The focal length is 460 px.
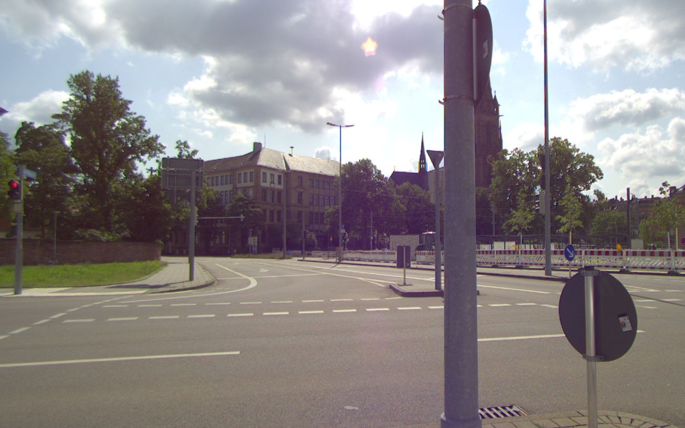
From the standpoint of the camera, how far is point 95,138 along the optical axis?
193 feet

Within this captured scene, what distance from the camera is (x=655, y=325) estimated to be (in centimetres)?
693

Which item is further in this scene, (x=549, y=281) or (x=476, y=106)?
(x=549, y=281)

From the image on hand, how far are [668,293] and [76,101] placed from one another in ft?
219

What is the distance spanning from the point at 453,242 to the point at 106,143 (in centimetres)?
6440

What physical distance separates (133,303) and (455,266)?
368 inches

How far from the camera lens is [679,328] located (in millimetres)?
6671

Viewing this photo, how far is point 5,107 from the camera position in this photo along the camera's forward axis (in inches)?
2049

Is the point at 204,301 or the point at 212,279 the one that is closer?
the point at 204,301

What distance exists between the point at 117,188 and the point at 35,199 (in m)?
18.9

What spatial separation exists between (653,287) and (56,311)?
46.8 ft

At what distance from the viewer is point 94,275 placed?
1824cm

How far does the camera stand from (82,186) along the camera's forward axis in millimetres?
58234

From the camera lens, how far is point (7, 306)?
10.2 m

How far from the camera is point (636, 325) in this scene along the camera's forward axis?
698 cm

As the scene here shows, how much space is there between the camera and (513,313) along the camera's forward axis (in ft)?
27.3

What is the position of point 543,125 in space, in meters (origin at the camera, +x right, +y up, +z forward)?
(7.86, 3.33, 17.34)

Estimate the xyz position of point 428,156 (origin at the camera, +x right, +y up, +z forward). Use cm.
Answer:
(241, 152, 1265)

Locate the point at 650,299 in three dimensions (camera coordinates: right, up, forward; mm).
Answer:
(6901, -1844, 9669)

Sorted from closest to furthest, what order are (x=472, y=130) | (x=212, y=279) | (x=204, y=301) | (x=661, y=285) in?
(x=472, y=130) → (x=204, y=301) → (x=661, y=285) → (x=212, y=279)

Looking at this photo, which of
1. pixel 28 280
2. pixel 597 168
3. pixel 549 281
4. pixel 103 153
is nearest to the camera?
pixel 549 281

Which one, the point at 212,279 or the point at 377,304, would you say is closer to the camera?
the point at 377,304

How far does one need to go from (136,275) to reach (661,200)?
31.2m
